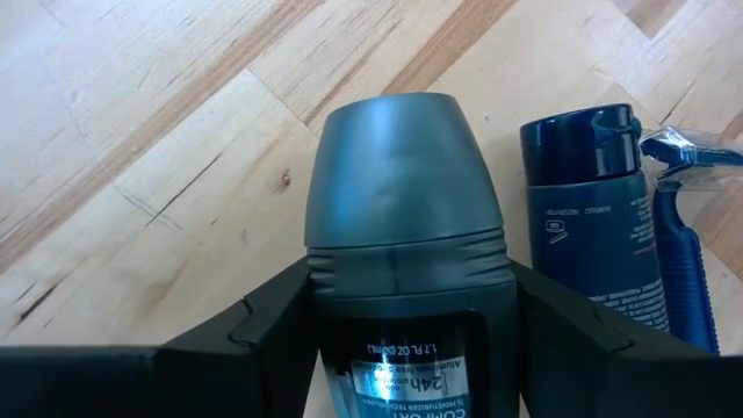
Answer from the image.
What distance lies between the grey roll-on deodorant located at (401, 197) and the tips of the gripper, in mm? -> My estimate: 40 millimeters.
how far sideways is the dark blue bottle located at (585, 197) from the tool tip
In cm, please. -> My estimate is 4.2 centimeters right.
